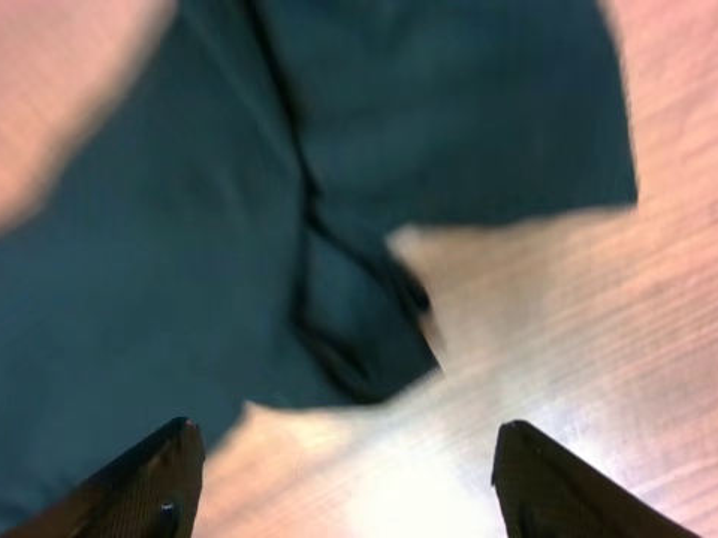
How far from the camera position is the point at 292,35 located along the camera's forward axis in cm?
23.1

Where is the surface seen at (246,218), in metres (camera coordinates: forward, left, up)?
(0.249, 0.058, 0.026)

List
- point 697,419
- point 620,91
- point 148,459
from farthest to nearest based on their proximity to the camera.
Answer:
point 697,419 → point 620,91 → point 148,459

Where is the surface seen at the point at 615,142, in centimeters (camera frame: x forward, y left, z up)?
(22.4, -11.8, 5.8)

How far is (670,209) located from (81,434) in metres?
0.34

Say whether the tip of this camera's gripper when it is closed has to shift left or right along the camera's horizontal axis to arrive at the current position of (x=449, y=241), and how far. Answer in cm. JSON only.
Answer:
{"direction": "right", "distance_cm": 4.7}

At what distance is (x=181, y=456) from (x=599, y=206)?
21.5 cm

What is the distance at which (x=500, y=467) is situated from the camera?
9.4 cm

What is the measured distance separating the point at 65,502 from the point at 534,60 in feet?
0.77

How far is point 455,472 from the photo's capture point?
0.26 metres

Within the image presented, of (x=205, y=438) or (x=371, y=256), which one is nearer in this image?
(x=371, y=256)

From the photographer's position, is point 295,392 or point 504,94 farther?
point 295,392

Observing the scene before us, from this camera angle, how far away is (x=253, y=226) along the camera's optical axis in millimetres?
249

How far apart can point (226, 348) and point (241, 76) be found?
0.14 metres

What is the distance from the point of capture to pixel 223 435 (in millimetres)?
275

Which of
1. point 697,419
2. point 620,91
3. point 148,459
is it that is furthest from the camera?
point 697,419

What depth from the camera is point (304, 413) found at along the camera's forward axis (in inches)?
10.52

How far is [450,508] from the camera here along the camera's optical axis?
0.27 m

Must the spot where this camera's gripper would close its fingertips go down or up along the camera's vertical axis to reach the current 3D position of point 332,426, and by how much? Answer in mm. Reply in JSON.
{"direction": "down", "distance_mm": 52}

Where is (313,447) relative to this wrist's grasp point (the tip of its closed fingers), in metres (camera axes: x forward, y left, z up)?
(0.175, 0.023, -0.065)

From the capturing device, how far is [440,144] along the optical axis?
233 mm

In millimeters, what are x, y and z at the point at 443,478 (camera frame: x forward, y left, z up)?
(266, -46, -115)

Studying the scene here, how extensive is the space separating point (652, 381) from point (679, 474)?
0.173 feet

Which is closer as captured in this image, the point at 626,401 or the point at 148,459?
the point at 148,459

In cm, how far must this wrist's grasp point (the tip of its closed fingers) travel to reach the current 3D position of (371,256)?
15.6

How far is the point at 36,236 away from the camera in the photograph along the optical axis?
266 mm

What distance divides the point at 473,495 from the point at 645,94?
0.716 feet
